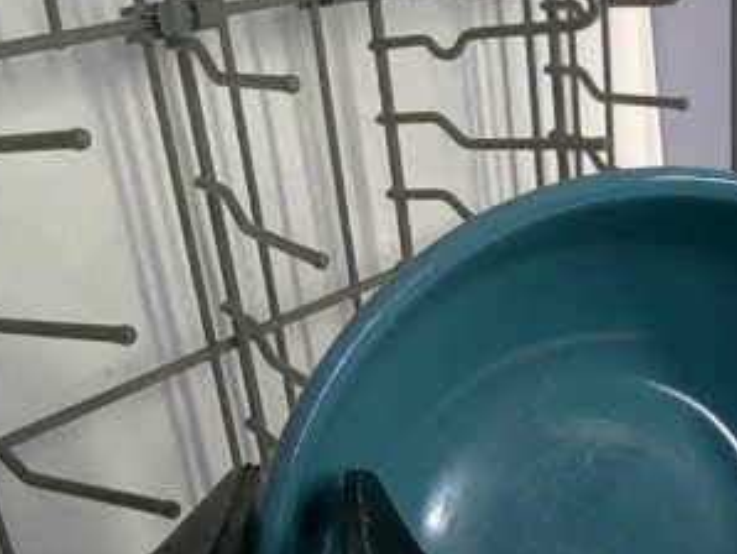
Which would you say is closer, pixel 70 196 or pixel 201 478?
pixel 70 196

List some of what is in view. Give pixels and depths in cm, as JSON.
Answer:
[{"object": "smooth bowl", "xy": [691, 485], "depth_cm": 16.8}]

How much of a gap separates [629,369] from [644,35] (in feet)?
1.37

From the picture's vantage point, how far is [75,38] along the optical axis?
0.29m

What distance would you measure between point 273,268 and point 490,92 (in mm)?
142

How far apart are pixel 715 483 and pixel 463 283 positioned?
0.202ft

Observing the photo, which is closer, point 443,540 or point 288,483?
point 288,483

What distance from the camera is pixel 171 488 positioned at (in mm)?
361

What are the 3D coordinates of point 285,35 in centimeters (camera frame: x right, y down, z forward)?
(-3.1, -8.9, 37.1)

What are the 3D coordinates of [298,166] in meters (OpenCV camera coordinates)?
(-0.028, -0.042, 0.385)

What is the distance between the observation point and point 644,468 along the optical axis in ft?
0.55

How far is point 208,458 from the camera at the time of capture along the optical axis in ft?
1.22

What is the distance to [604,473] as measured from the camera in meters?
0.17

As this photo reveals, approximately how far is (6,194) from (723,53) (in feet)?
1.29

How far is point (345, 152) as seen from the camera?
1.310ft

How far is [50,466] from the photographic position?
1.069ft

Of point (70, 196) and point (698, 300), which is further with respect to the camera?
point (70, 196)

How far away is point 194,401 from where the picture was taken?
0.36 m
